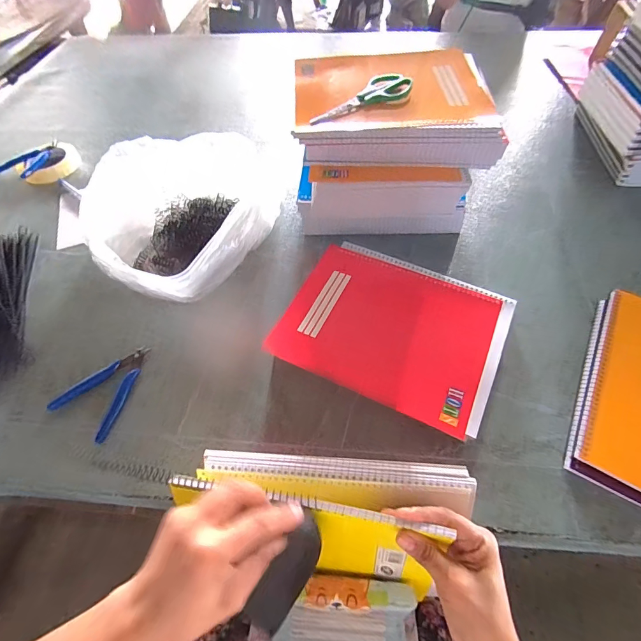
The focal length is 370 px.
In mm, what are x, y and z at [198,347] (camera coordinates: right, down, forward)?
(-161, 36, 483)

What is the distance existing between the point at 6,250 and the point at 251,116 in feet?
1.870

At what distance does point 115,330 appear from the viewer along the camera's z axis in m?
0.508

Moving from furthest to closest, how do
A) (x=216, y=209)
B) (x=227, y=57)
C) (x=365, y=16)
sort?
(x=365, y=16)
(x=227, y=57)
(x=216, y=209)

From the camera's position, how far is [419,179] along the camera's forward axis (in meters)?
0.490

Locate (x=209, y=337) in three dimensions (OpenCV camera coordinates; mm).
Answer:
(-149, 23, 492)

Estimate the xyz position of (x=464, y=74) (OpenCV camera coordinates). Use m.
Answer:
(0.203, -0.345, 0.515)

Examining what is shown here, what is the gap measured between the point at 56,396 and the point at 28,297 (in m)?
0.194

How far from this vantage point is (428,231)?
538 millimetres

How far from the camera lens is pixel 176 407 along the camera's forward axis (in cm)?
43.8

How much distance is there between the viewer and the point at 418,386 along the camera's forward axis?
409mm

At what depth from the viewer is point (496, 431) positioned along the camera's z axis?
1.331 ft

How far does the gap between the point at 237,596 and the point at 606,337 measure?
48.0cm

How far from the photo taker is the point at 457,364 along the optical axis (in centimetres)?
42.7

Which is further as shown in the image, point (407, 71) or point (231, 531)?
point (407, 71)

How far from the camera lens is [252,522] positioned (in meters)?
0.260

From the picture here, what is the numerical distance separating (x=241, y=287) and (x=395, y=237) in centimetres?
24.4

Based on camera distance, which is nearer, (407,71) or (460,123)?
(460,123)

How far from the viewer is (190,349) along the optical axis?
0.481 meters

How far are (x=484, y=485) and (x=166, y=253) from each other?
52.8cm

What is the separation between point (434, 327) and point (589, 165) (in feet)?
1.669

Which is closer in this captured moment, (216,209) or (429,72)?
(429,72)

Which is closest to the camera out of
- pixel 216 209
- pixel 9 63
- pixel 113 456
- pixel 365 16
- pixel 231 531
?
pixel 231 531
